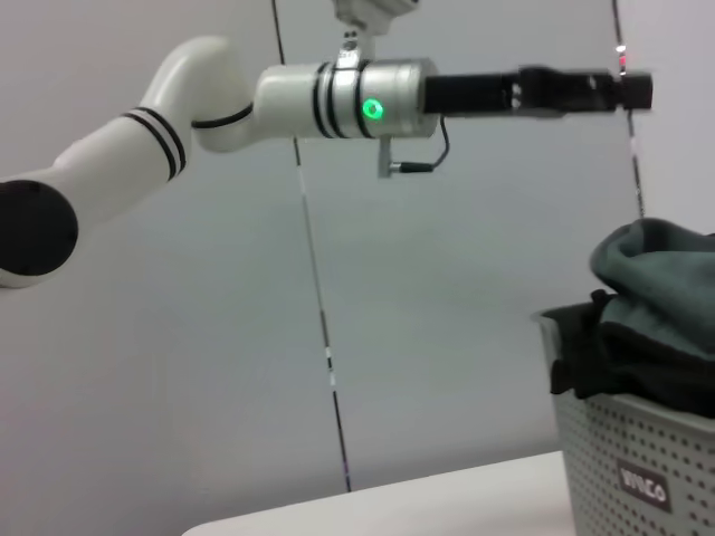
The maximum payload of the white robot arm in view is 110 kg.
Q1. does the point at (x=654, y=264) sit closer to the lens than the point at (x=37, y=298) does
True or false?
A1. True.

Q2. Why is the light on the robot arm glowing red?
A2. It's glowing green, not red.

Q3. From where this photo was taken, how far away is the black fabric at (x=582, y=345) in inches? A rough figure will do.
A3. About 18 inches.

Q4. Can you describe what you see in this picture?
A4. A white robot arm with black bands and a glowing green light reaches out in front of pale grey panels, with a grey perforated basket of dark fabric on a white surface at the right.

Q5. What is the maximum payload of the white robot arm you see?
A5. Its maximum payload is 110 kg.

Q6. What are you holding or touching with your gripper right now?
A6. I can't see my gripper holding or touching anything.

